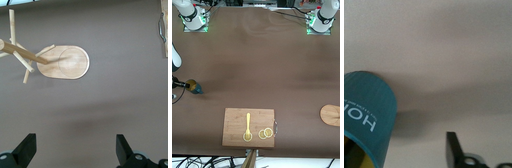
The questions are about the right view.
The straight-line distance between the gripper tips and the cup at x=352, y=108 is 2.1 inches.
